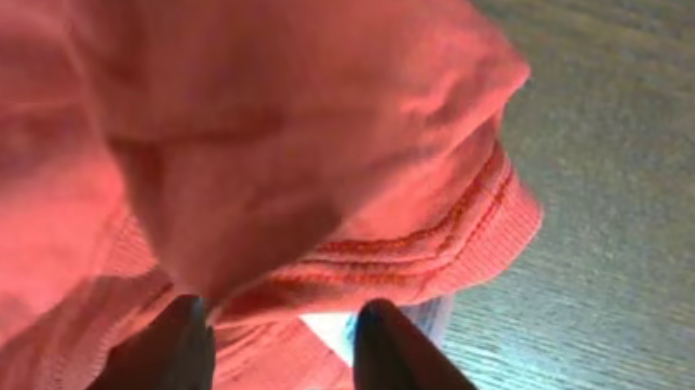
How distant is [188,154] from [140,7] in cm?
3.1

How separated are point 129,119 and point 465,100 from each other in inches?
2.74

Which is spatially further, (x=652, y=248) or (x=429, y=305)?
(x=652, y=248)

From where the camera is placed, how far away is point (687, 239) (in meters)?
0.200

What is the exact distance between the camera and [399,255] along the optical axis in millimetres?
125

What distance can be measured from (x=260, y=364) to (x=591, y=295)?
0.121m

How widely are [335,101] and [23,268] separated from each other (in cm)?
8.9

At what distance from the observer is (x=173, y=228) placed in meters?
0.110

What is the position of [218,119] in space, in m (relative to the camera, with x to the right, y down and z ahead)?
(-0.026, -0.015, 0.110)

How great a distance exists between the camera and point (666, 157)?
0.635 feet

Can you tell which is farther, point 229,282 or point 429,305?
point 429,305

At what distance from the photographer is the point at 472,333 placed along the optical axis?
0.200 meters

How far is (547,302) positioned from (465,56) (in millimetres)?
112

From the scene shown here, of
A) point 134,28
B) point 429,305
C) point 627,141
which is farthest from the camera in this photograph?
point 627,141

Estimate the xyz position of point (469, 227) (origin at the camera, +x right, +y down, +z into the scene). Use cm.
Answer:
(2.7, 0.7, 13.0)

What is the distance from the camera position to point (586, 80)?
18.6 cm

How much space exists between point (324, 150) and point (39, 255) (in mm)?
77

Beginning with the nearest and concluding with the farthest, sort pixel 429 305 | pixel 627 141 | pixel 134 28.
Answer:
pixel 134 28, pixel 429 305, pixel 627 141

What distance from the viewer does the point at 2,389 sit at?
142 millimetres

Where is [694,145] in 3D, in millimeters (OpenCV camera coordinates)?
(110, -16, 193)

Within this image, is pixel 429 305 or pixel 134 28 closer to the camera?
pixel 134 28

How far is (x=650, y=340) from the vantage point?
0.206 m

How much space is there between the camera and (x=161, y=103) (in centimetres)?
11.1
